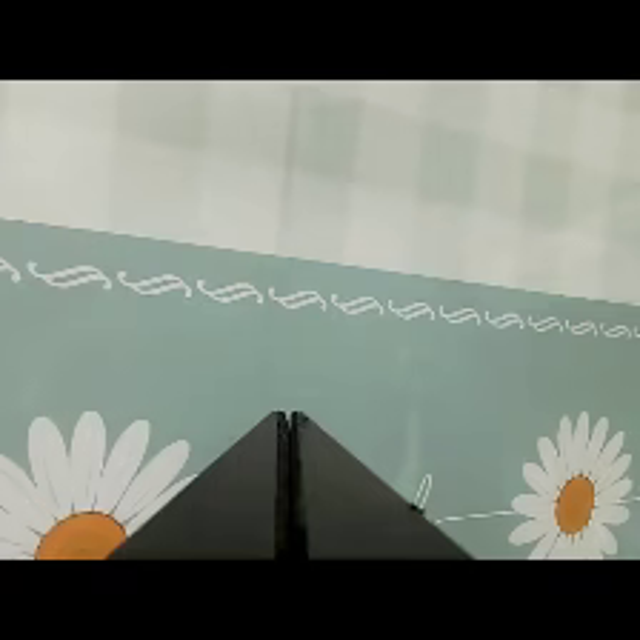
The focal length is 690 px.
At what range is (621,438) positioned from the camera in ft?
1.493

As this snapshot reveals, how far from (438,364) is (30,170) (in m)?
0.222

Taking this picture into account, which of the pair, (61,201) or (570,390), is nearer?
(61,201)

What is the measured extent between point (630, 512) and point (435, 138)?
0.295 m

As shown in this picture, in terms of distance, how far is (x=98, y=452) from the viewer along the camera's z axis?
10.83 inches

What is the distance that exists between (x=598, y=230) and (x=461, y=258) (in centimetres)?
11.6

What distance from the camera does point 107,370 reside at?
275 millimetres

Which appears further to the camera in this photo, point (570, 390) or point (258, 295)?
point (570, 390)

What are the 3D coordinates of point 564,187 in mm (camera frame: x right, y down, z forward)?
(157, -85, 405)

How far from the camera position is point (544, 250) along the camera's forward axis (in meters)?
0.402

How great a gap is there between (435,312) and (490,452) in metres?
0.092

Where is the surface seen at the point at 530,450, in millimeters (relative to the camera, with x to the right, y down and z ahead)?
(138, 71, 409)

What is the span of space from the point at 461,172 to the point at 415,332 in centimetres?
8.9

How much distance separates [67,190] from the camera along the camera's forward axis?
262mm

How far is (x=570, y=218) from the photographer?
0.411 meters

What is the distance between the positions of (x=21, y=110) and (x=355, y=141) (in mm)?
150

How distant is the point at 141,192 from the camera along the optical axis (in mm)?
277

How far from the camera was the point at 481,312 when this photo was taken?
0.381 metres

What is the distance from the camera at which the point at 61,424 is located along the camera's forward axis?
0.267 metres

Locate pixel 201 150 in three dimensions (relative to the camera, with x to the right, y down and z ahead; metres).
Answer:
(-0.041, -0.076, 0.288)
